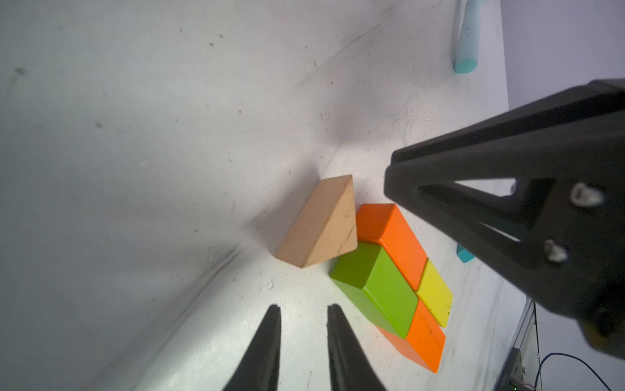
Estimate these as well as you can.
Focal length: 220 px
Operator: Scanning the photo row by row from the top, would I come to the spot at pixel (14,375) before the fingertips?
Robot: No.
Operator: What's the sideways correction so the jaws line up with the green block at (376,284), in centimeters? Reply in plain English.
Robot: The sideways correction needed to align the end effector with the green block at (376,284) is 4.2 centimeters right.
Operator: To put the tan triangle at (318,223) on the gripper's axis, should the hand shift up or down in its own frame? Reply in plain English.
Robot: For pointing at the tan triangle at (318,223), the required vertical shift in the gripper's frame is up.
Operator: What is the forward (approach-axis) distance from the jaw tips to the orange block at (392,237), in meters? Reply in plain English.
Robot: The approach depth from the fingertips to the orange block at (392,237) is about 0.057 meters.
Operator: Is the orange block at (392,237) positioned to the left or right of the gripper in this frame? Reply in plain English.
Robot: Relative to the gripper, the orange block at (392,237) is on the right.
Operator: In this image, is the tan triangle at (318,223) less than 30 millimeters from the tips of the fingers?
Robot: No
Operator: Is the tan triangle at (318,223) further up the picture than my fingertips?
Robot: Yes.
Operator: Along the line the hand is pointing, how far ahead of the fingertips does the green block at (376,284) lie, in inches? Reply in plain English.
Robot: The along-axis distance from the fingertips to the green block at (376,284) works out to 1.3 inches.
